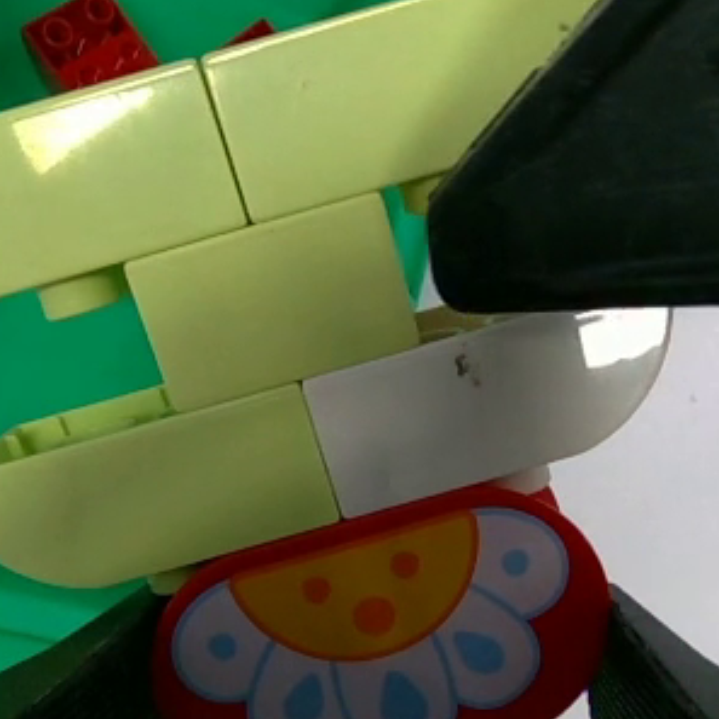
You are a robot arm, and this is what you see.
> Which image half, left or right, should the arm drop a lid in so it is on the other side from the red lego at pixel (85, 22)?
right
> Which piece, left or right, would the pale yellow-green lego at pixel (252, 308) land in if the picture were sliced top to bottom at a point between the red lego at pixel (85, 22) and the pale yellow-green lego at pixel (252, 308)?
right
